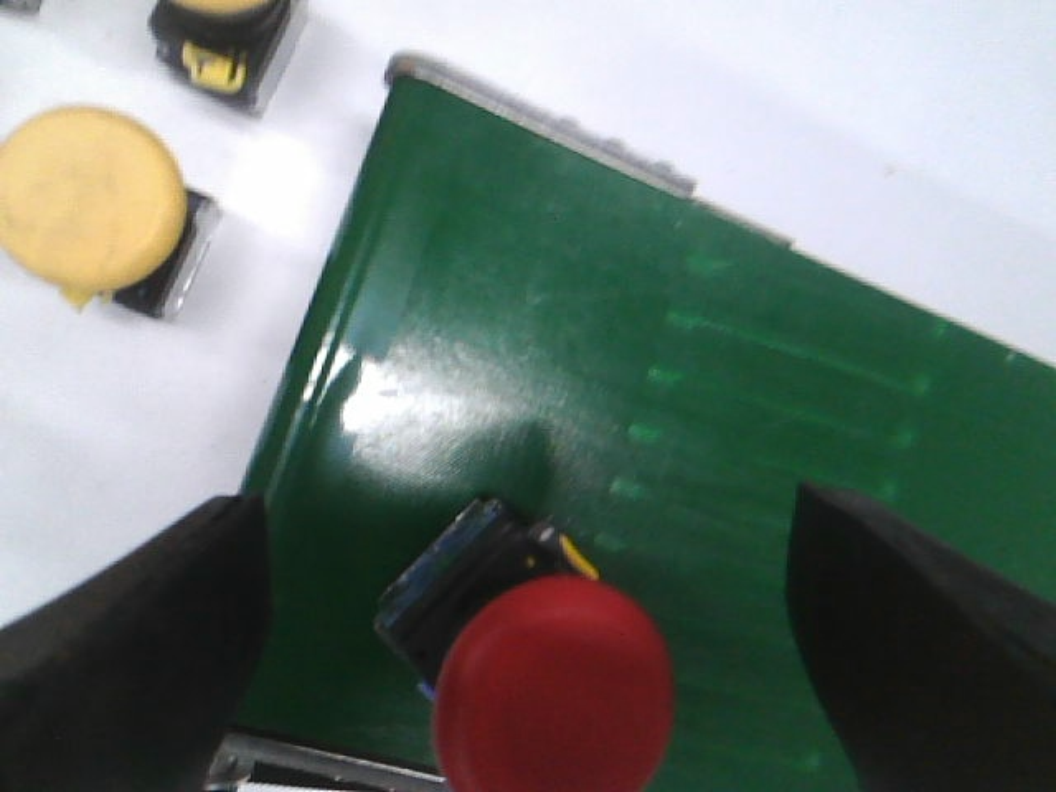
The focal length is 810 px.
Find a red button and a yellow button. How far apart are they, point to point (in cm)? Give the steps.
Red button: at (555, 688), depth ≈ 11.4 cm
Yellow button: at (93, 197), depth ≈ 17.1 cm
Offset in the image plane ≈ 12.4 cm
Depth offset = 17.1 - 11.4 = 5.7 cm
Total distance = sqrt(offset in the image plane^2 + depth offset^2) = sqrt(12.4^2 + 5.7^2) = 13.6 cm
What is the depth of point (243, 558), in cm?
10.0
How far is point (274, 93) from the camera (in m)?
0.247
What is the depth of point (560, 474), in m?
0.201
